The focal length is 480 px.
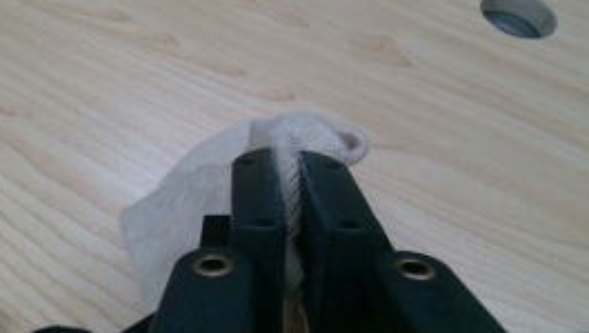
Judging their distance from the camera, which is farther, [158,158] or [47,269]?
[158,158]

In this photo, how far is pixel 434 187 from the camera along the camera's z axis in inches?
9.86

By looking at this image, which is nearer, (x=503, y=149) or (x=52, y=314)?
(x=52, y=314)

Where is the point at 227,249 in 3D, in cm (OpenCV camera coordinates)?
(-1.0, 1.3, 7.4)

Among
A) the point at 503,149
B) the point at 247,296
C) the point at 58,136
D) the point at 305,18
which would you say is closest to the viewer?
the point at 247,296

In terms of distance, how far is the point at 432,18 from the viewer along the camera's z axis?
325 millimetres

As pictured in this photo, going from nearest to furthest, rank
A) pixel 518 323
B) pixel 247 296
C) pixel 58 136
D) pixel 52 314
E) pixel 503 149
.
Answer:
pixel 247 296, pixel 52 314, pixel 518 323, pixel 58 136, pixel 503 149

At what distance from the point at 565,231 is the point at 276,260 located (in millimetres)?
214

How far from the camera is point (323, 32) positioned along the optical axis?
30.6 centimetres

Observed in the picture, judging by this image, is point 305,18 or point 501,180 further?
point 305,18

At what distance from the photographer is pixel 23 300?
7.54 inches

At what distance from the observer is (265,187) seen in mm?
90

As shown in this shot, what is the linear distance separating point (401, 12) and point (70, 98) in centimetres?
21.4

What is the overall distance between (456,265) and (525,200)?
56 millimetres

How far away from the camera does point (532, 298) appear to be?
0.223 meters

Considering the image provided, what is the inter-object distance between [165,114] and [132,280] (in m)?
0.094

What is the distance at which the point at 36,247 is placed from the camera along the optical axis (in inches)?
8.06

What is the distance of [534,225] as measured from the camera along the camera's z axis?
24.5 centimetres

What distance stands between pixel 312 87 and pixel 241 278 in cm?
22.0

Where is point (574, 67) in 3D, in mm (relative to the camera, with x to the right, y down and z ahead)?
(170, -60, 314)

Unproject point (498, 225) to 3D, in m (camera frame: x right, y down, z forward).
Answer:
(0.097, 0.028, 0.242)

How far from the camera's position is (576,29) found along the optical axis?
33.6 cm

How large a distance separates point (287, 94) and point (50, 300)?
16.0 cm
